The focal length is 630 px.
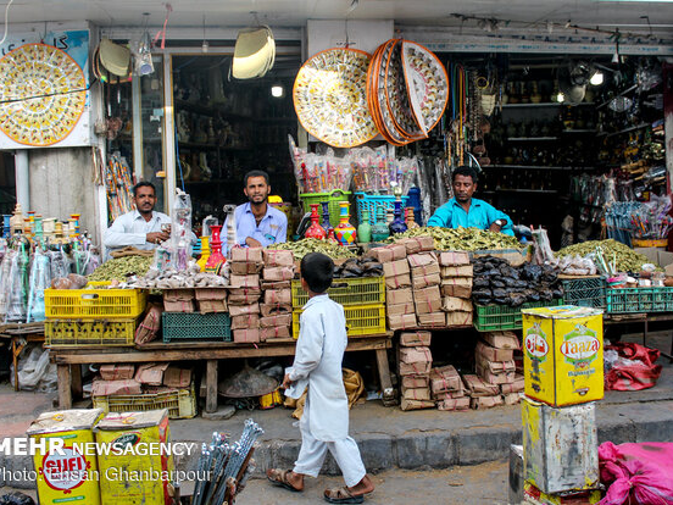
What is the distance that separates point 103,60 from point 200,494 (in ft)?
16.0

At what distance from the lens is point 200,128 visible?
825 cm

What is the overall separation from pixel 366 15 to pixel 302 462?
4.54 meters

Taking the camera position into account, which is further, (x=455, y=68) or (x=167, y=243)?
(x=455, y=68)

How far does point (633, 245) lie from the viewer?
25.2 feet

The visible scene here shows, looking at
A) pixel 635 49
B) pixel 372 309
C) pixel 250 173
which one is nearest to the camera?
pixel 372 309

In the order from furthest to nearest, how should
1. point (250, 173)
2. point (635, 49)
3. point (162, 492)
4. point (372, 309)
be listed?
point (635, 49)
point (250, 173)
point (372, 309)
point (162, 492)

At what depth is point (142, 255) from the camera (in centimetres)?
592

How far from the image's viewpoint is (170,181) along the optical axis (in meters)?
7.01

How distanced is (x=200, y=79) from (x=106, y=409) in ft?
15.7

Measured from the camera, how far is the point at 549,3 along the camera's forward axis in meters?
6.19

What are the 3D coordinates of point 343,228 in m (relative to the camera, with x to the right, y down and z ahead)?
(0.06, -0.22, 5.88)

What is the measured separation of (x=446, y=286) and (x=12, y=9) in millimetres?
4772

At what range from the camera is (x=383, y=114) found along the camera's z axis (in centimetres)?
643

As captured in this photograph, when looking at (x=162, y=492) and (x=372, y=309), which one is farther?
(x=372, y=309)

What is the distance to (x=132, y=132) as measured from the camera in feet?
22.7

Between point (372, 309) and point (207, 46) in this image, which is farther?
point (207, 46)

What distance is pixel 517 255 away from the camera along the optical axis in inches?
211

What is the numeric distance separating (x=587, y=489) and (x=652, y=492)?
0.95ft

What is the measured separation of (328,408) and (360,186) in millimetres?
3040

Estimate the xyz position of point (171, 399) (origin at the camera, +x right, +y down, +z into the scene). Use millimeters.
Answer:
(-1262, 1122, 4828)

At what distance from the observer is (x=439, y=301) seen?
4.91m

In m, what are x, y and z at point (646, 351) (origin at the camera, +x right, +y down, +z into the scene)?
(2.72, 0.87, 5.50)
